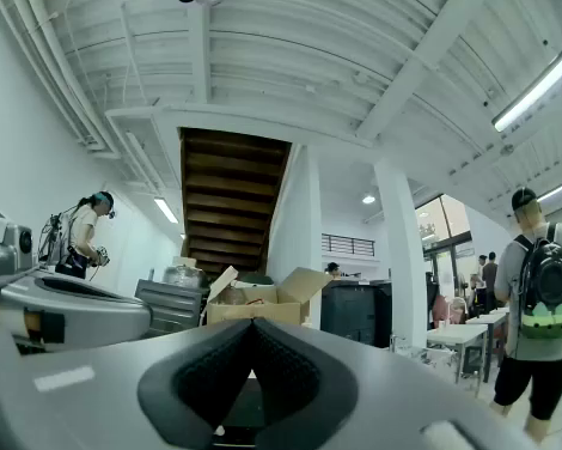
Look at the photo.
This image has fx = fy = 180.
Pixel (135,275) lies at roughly 294 cm from the camera.
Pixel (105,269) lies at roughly 206 cm from the camera.
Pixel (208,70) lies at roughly 119 cm from the camera.
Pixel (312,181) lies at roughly 168 cm from the camera.
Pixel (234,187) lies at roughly 219 cm from the camera.
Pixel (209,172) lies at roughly 211 cm from the camera.
